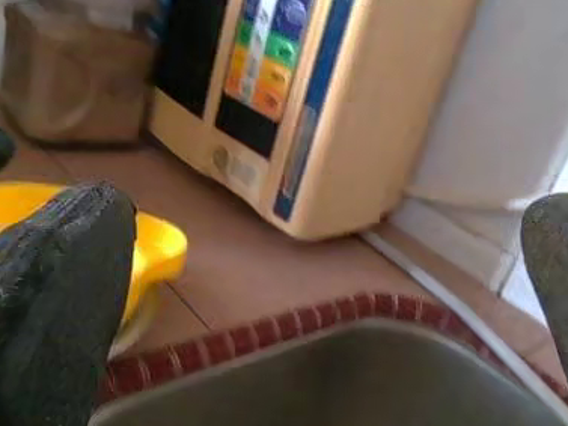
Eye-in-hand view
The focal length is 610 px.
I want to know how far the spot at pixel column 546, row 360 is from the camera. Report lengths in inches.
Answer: 17.5 in.
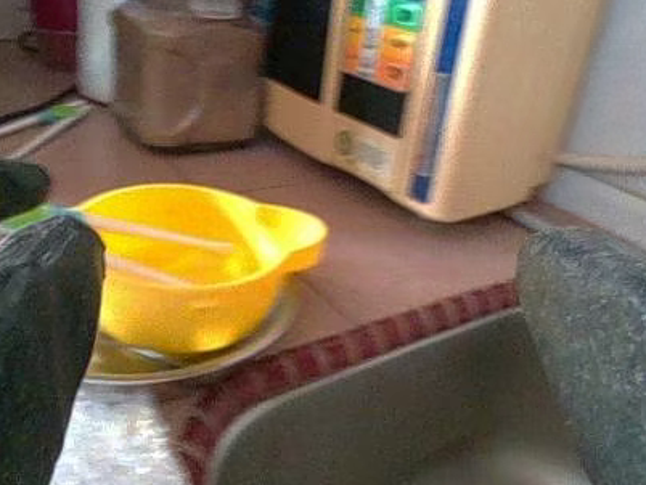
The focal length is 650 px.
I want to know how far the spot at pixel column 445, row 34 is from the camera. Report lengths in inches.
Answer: 15.8 in.
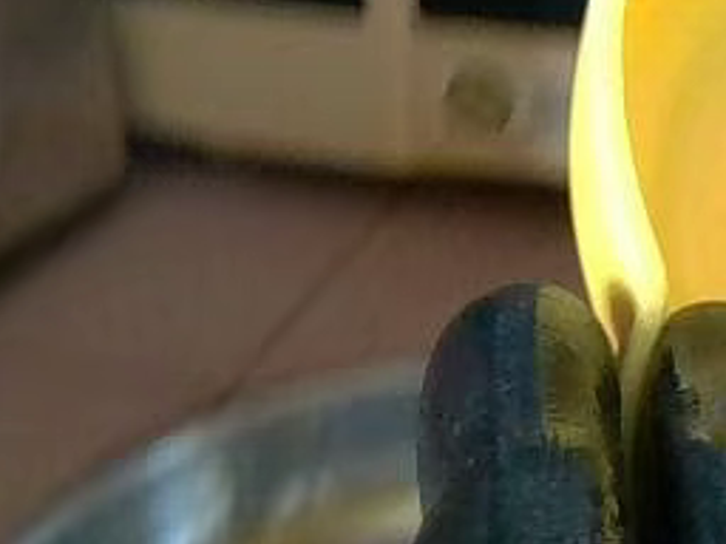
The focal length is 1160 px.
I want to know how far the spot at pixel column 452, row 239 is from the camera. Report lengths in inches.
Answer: 13.9 in.
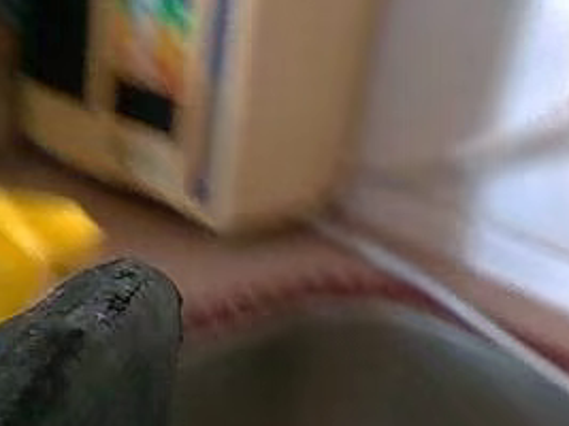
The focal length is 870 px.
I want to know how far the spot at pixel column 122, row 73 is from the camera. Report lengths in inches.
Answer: 23.6 in.
